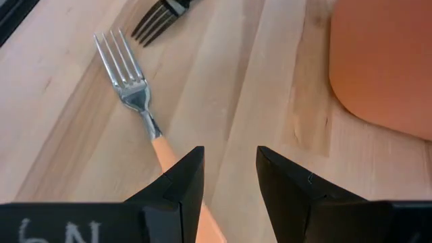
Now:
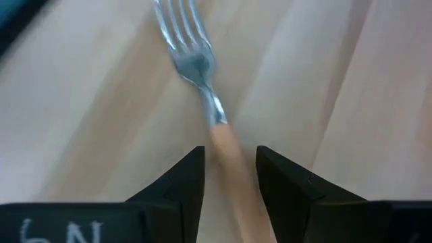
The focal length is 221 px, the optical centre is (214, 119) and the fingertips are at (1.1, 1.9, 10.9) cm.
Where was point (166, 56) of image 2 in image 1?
[110, 91]
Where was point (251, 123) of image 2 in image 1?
[177, 140]
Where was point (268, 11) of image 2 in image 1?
[184, 56]
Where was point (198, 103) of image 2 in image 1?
[140, 125]
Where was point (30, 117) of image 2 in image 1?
out of view
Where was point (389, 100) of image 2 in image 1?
[267, 114]
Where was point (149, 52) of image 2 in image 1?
[96, 89]
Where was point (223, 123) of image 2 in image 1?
[161, 137]
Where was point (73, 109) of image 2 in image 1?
[33, 138]
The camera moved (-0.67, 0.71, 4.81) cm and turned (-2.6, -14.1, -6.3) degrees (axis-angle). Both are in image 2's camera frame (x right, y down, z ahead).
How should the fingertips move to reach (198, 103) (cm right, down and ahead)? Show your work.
Same point in image 1: (140, 125)
Lens distortion: small
Without the rotation = (140, 125) rotated by (2.6, 14.1, 6.3) degrees = (197, 110)
Disparity in y = 110 - 103 = 7 px, too small to triangulate
Depth by eye ≈ 12.2 cm
Right of the camera = (x - centre x) × depth / focal length = (198 - 214) × 12.2 / 221 = -0.9 cm
Down from the camera = (y - centre y) × depth / focal length = (103 - 119) × 12.2 / 221 = -0.9 cm
Offset = (right, down, depth) - fingertips = (-0.9, -0.9, 12.2) - (1.1, 1.9, 10.9) = (-2.0, -2.8, 1.3) cm
If I closed now, would that point be between the fingertips? no
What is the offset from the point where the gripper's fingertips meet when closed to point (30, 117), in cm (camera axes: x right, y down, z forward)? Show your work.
Same point in image 1: out of view, so can't triangulate
Depth by eye ≈ 12.2 cm
Right of the camera = (x - centre x) × depth / focal length = (30 - 214) × 12.2 / 221 = -10.2 cm
Down from the camera = (y - centre y) × depth / focal length = (117 - 119) × 12.2 / 221 = -0.1 cm
Offset = (right, down, depth) - fingertips = (-10.2, -0.1, 12.2) - (1.1, 1.9, 10.9) = (-11.3, -2.0, 1.3) cm
If I closed now, would that point be between the fingertips? no
